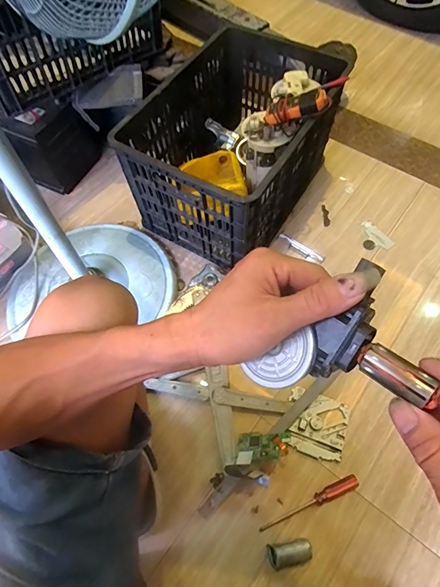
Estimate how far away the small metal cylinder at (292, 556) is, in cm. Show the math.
Opposite edges: (268, 558), (312, 550)
Real size across the view ≈ 7.8 cm
Apparent size = √((312 − 268)² + (558 − 550)²) = 45 px
Focal length ≈ 360 px
Distance from the camera = focal length × real size ÷ apparent size = 360 × 7.8 ÷ 45 = 62.4 cm
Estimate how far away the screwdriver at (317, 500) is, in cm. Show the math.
Opposite edges: (259, 528), (357, 478)
Real size across the view ≈ 20.2 cm
Apparent size = √((357 − 259)² + (528 − 478)²) = 110 px
Distance from the camera = focal length × real size ÷ apparent size = 360 × 20.2 ÷ 110 = 66.1 cm
